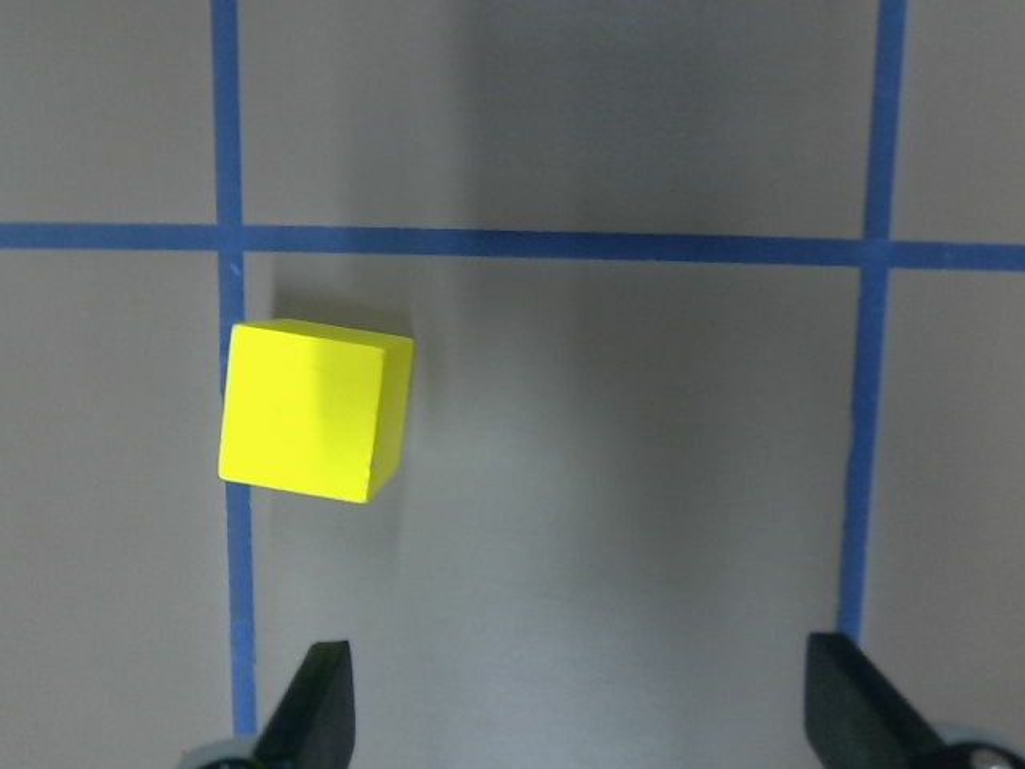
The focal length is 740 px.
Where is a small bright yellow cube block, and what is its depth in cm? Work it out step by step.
Pixel: (314, 396)
Opposite edges: (225, 396), (402, 422)
Apparent size = √((402 − 225)² + (422 − 396)²) = 179 px
Real size ≈ 6.2 cm
Depth = focal length × real size / apparent size = 740 × 6.2 / 179 = 25.6 cm
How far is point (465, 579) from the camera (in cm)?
29.4
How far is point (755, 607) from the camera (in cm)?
28.9
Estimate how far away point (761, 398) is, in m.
0.279
